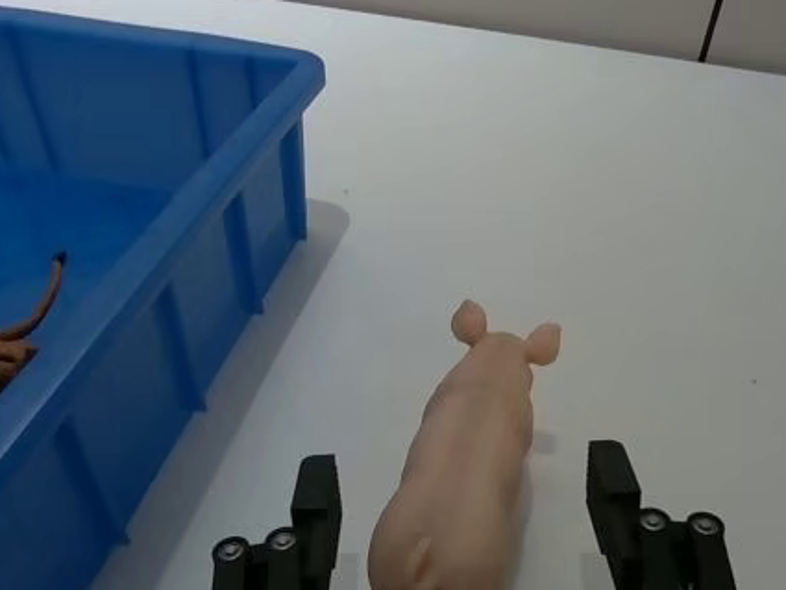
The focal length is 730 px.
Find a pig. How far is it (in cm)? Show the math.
Location: (481, 398)
Edge pixels: (408, 455), (526, 480)
Size in pixels = sqrt((526 - 408)^2 + (480 - 455)^2) = 121 px
Real size ≈ 2.9 cm
Depth = focal length * real size / size in pixels = 730 * 2.9 / 121 = 17.5 cm
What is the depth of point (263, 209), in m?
0.25
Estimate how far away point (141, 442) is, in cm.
19.7
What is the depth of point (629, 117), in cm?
39.0
